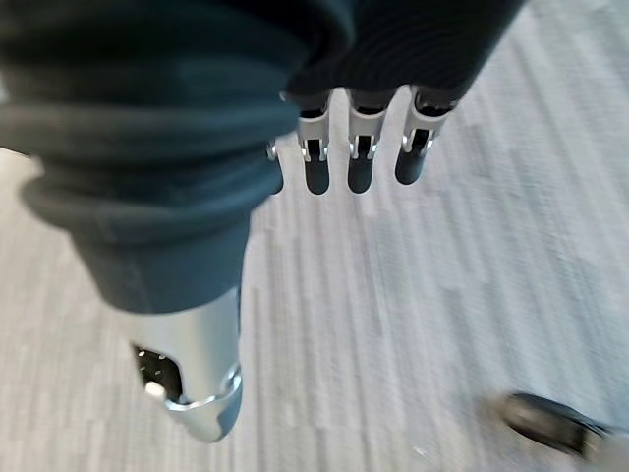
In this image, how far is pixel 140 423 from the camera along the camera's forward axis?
107.8 cm

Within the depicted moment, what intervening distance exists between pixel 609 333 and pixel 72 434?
1.846m

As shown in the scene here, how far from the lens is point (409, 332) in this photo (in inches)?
24.70

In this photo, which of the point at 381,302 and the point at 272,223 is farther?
the point at 272,223

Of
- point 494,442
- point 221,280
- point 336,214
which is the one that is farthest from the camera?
point 336,214

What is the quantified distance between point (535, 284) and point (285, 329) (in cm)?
53.2

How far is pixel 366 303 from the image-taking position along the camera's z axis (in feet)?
2.264

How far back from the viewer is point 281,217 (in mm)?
886

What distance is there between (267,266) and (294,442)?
433mm

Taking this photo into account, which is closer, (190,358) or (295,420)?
(190,358)

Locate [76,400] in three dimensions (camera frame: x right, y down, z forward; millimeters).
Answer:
(-1005, 659, 1396)

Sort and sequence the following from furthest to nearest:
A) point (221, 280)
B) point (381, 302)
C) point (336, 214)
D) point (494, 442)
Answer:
1. point (336, 214)
2. point (381, 302)
3. point (494, 442)
4. point (221, 280)

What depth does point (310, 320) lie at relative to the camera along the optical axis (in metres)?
0.761

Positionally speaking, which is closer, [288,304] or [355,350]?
[355,350]

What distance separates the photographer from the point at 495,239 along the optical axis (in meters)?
0.577

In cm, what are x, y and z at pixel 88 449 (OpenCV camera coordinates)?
(-85.4, 79.2, 125.5)

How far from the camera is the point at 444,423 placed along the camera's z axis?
56.3 cm

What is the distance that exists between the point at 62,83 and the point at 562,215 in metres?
0.682

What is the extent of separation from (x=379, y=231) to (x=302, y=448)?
0.521m

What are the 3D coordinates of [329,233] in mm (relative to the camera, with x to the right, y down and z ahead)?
(74, -50, 782)

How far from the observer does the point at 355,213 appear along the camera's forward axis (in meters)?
0.753

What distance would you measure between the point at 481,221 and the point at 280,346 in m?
0.535

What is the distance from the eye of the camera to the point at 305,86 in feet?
0.198
